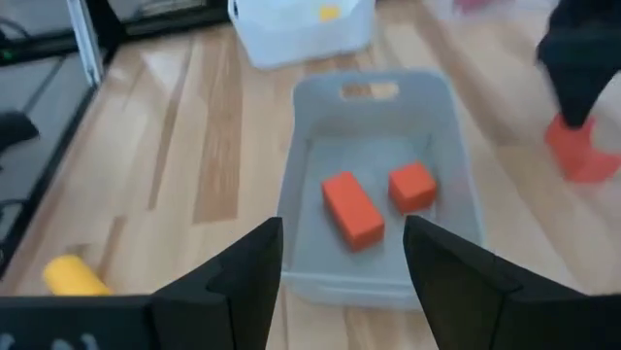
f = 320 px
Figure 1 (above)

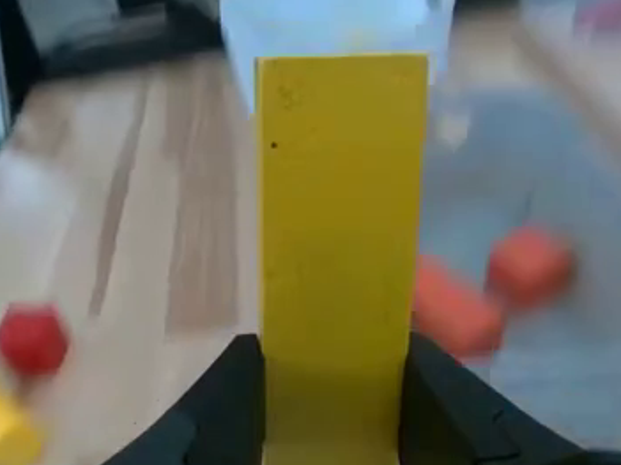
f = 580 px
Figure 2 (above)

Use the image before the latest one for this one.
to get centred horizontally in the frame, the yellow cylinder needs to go right.
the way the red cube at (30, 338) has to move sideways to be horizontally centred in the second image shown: right.
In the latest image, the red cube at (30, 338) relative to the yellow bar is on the left.
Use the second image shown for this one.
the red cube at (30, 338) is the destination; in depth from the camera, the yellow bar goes farther
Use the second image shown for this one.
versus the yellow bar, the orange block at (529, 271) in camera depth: farther
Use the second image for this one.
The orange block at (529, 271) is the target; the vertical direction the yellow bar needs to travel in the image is down.
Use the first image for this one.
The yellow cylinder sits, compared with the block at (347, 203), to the left in the photo.
